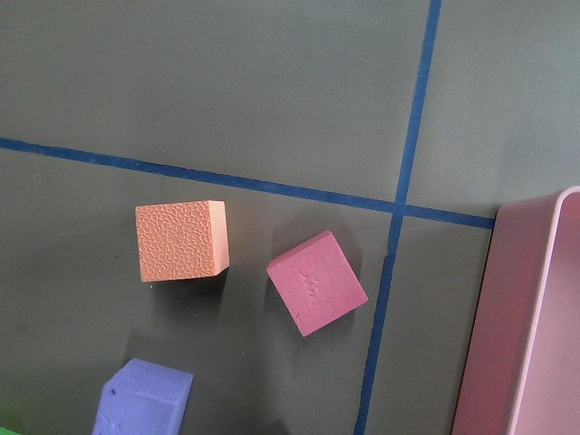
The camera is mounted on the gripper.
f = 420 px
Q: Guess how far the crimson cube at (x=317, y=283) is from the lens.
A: The photo places the crimson cube at (x=317, y=283) at a depth of 33.0 cm.
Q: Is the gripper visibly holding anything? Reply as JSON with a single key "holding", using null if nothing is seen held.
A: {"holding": null}
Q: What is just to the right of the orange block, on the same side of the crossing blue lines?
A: a pink block
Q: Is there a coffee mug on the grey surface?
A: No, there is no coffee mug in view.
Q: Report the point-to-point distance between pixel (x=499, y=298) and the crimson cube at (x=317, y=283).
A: The actual distance between pixel (x=499, y=298) and the crimson cube at (x=317, y=283) is close to 15.0 cm.
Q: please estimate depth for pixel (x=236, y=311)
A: The camera sees pixel (x=236, y=311) at a depth of 39.1 cm.
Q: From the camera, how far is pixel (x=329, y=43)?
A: The distance from the camera to pixel (x=329, y=43) is 38.3 cm.
